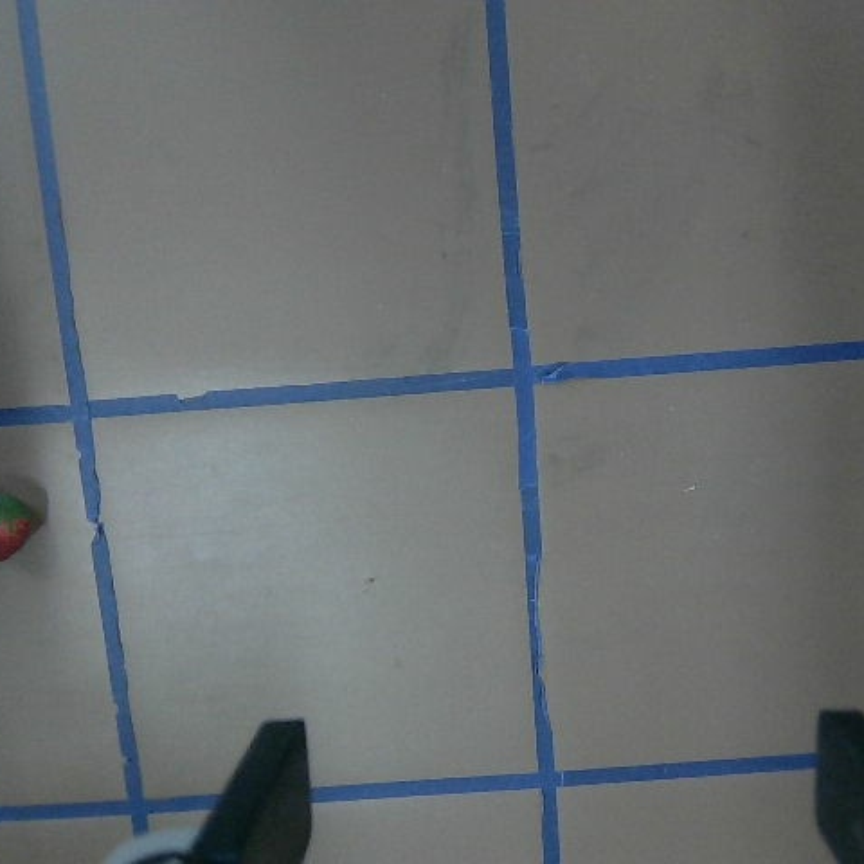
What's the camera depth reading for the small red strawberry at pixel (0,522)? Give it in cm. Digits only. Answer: 44.1
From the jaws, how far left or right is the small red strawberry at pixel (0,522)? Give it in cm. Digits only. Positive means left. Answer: +27.6
